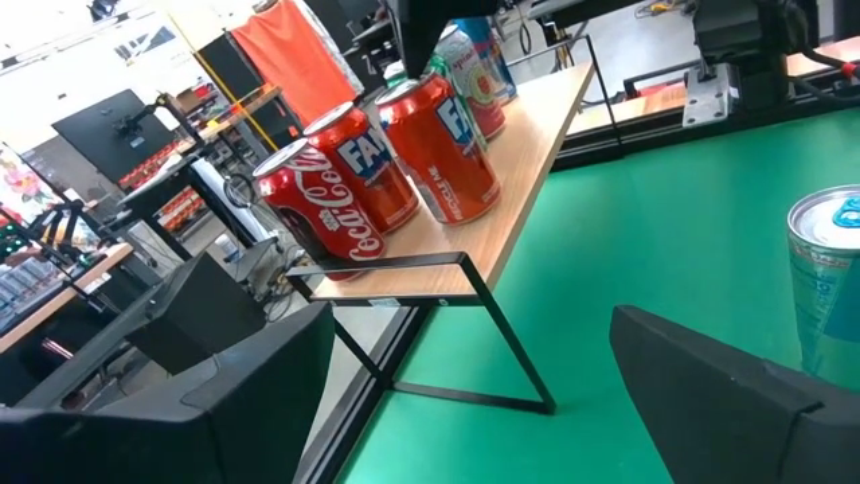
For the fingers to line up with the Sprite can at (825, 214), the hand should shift 197 mm to the right.
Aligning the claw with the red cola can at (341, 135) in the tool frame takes 92 mm to the left and 17 mm up.
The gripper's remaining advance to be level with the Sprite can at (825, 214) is 124 mm.
